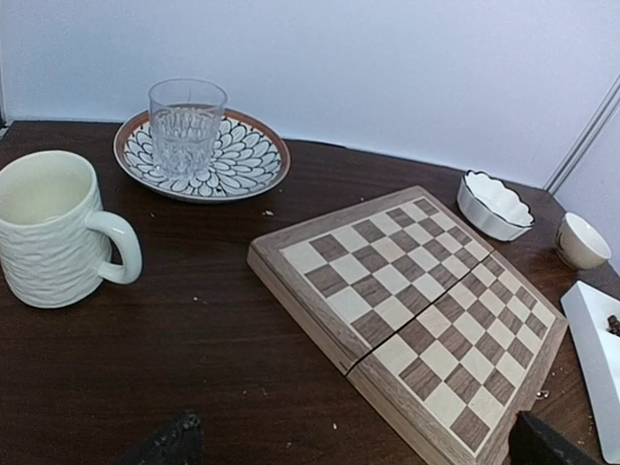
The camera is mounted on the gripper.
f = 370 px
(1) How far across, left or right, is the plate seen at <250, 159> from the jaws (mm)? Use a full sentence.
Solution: Measured sideways from the fingers, the position of the plate seen at <250, 159> is 134mm to the left.
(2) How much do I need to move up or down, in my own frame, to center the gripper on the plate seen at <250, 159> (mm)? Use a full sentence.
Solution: Looking through the wrist camera, the vertical separation between the gripper's forward line and the plate seen at <250, 159> is 5mm up.
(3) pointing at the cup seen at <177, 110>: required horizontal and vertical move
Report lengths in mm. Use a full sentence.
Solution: The horizontal and vertical correction to target the cup seen at <177, 110> is 170mm to the left and 79mm up.
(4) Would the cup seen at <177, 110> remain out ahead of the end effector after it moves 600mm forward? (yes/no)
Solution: no
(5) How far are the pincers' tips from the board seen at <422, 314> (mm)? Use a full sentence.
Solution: The straight-line distance between the gripper tips and the board seen at <422, 314> is 249mm.
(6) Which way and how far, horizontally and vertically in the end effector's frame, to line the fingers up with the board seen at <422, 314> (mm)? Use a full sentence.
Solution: To center the board seen at <422, 314> on the tool axis, the gripper moves 61mm to the right and 108mm down.
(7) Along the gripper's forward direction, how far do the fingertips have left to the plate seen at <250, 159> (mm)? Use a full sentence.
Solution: The forward distance from the fingertips along the approach axis to the plate seen at <250, 159> is 378mm.
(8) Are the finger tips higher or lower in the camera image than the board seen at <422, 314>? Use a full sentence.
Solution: The finger tips are lower in the camera image.
